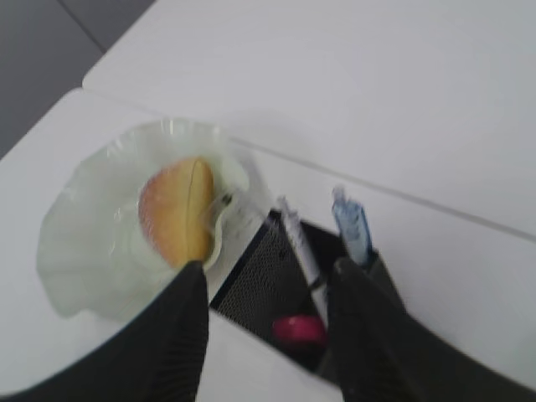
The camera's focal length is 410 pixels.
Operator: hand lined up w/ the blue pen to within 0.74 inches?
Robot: No
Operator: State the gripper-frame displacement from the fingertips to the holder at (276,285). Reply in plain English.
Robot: 0.4 inches to the right, 4.0 inches down and 4.9 inches forward from the fingertips.
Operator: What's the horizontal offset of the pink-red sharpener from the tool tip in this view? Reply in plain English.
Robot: Around 1.0 inches to the right.
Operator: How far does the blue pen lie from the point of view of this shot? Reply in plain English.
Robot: Roughly 7.5 inches.
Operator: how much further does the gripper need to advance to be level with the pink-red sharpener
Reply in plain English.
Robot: Roughly 4.1 inches.
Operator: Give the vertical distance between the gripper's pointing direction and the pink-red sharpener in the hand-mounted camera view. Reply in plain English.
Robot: I'd say 4.8 inches down.
